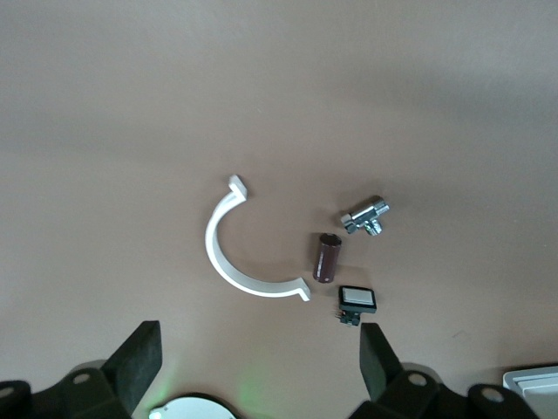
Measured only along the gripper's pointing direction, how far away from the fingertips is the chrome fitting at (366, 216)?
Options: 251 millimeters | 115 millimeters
251 millimeters
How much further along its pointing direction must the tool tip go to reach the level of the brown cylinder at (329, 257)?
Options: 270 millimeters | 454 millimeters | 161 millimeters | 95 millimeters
270 millimeters
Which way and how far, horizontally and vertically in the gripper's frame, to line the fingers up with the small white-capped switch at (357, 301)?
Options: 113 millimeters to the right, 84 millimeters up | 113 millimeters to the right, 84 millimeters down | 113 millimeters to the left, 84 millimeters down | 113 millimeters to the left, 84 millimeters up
113 millimeters to the right, 84 millimeters down
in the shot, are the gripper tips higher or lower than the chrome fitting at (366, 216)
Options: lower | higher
lower
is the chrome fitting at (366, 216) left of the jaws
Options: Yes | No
No
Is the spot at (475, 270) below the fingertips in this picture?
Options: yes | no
no
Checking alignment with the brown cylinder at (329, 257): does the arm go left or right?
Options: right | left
right
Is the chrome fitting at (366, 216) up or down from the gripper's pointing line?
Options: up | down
up
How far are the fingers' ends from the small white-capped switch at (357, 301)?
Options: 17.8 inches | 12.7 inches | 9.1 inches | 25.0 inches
12.7 inches
